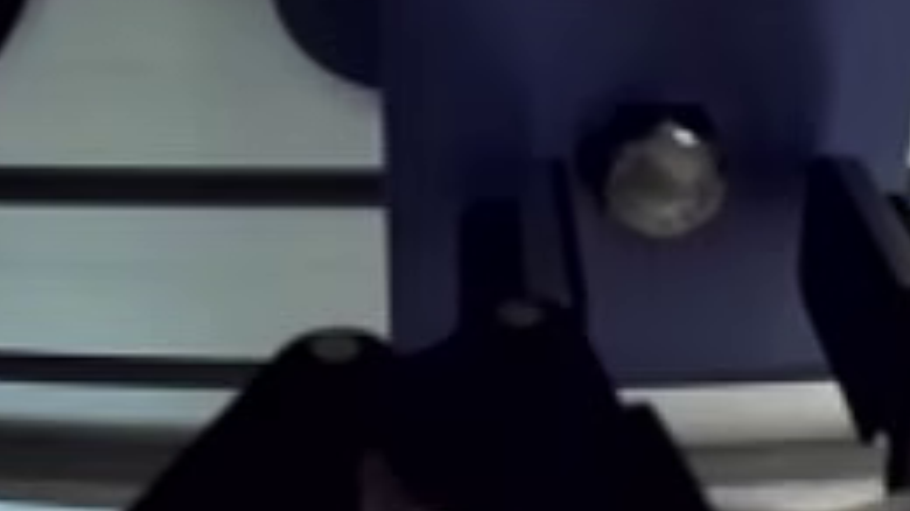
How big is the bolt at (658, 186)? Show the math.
Real span ≈ 1.6 cm
Endpoints: (615, 215), (715, 151)
Span in pixels = sqrt((715 - 615)^2 + (215 - 151)^2) = 119 px
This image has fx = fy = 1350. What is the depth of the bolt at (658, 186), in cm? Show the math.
Distance = focal length * real span / span in pixels = 1350 * 1.6 / 119 = 18.2 cm
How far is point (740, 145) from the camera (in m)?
0.179
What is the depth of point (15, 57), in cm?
25.3
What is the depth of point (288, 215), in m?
0.272
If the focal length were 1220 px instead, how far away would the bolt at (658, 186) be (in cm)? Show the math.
Distance = focal length * real span / span in pixels = 1220 * 1.6 / 119 = 16.4 cm
